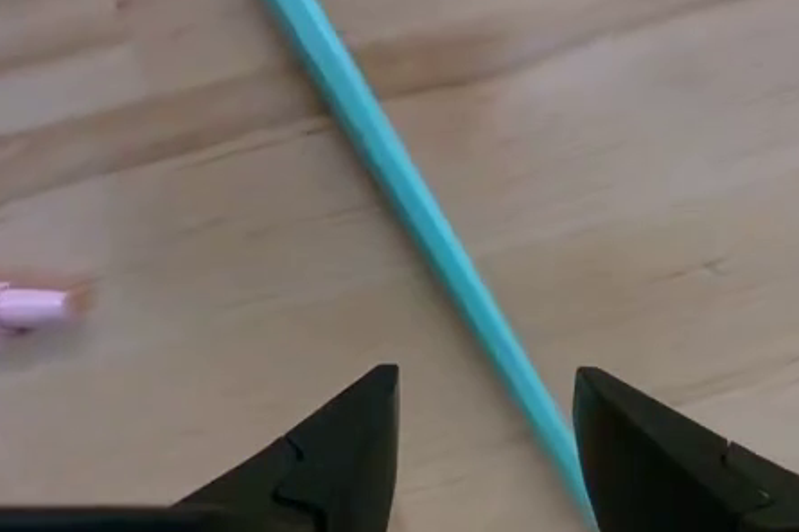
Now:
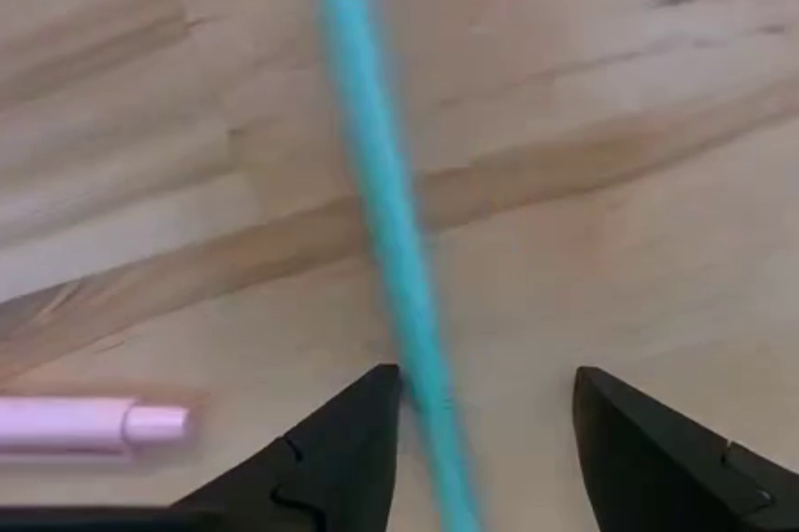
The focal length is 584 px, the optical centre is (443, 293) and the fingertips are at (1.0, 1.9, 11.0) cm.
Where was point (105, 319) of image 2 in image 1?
out of view
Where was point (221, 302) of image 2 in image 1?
[106, 181]
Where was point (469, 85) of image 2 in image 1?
out of view
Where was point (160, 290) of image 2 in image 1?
[39, 165]
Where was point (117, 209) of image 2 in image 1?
out of view
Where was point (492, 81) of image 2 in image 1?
out of view
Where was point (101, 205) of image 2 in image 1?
out of view
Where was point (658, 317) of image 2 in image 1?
[518, 209]
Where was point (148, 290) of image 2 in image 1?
[24, 165]
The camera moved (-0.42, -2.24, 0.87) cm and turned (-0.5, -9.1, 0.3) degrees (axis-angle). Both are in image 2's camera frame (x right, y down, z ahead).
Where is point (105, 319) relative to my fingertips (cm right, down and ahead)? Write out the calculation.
Same point in image 1: out of view, so can't triangulate
Estimated depth ≈ 10.4 cm
Right of the camera = (x − centre x) × depth ÷ focal length = (105 − 443) × 10.4 ÷ 584 = -6.0 cm
Down from the camera = (y − centre y) × depth ÷ focal length = (319 − 293) × 10.4 ÷ 584 = 0.5 cm
From the fingertips = (right, down, depth) − fingertips = (-6.0, 0.5, 10.4) − (1.0, 1.9, 11.0) = (-7.0, -1.4, -0.6) cm
Between the fingers? no
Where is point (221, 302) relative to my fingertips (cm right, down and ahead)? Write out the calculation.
Same point in image 1: (106, 181)
Lens distortion: small
Corrected for the turn = (106, 181) rotated by (0.5, 9.1, -0.3) degrees = (219, 185)
Disparity in y = 185 − 302 = -117 px
Pixels from centre = 185 − 293 = -108 px
Depth = (focal length × move down − pixels from centre × move ahead) ÷ disparity = (584 × (-2.24) − (-108) × 0.87) ÷ (-117) = (-1308.16 − (-93.96)) ÷ (-117) = -1214.2 ÷ (-117) = 10.4 cm
Right of the camera = (x − centre x) × depth ÷ focal length = (221 − 443) × 10.4 ÷ 584 = -4.0 cm
Down from the camera = (y − centre y) × depth ÷ focal length = (302 − 293) × 10.4 ÷ 584 = 0.2 cm
From the fingertips = (right, down, depth) − fingertips = (-4.0, 0.2, 10.4) − (1.0, 1.9, 11.0) = (-5.0, -1.7, -0.6) cm
Between the fingers? no
